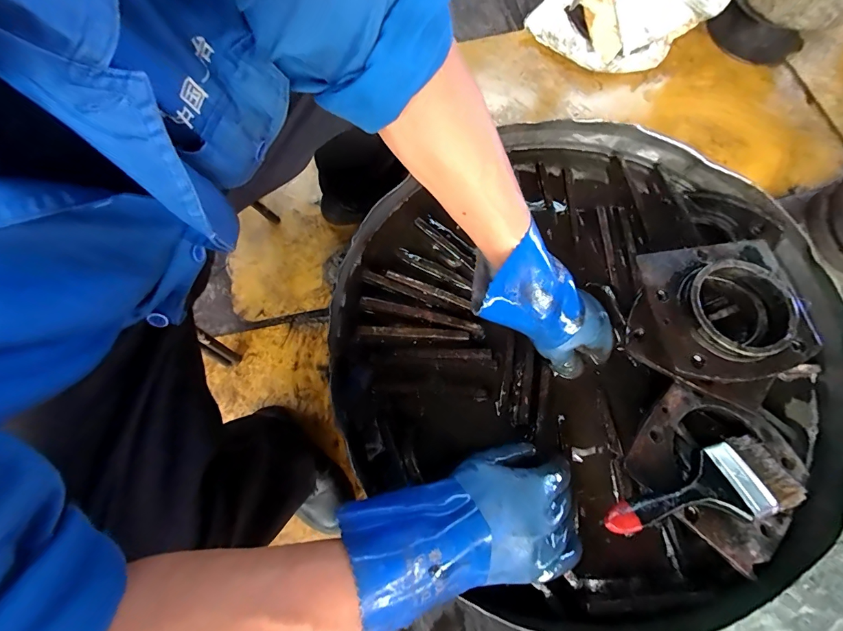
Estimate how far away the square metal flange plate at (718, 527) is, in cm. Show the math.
Endpoints: (651, 410), (788, 527)
Physical span ~ 18.4 cm
Apparent span = sqrt((788 - 651)**2 + (527 - 410)**2) = 180 px
Focal length ~ 390 px
Distance = focal length * physical span / apparent span = 390 * 18.4 / 180 = 39.9 cm
